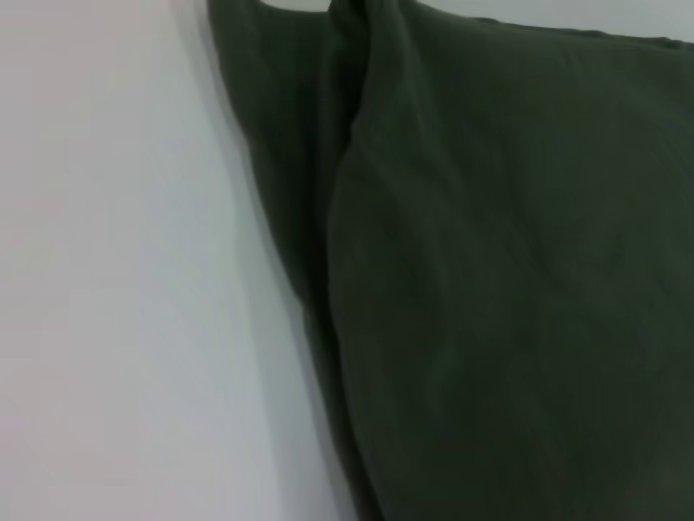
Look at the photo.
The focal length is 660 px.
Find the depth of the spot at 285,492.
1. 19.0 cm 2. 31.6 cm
1.
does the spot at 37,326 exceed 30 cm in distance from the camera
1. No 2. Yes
1.
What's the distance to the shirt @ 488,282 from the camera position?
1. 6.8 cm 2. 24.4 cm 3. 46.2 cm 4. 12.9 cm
2.
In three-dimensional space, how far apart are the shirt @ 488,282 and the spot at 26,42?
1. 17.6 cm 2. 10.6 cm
1.
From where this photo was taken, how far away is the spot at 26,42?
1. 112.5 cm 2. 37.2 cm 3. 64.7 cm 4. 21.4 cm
4.
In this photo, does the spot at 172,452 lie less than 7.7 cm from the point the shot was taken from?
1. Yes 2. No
2.
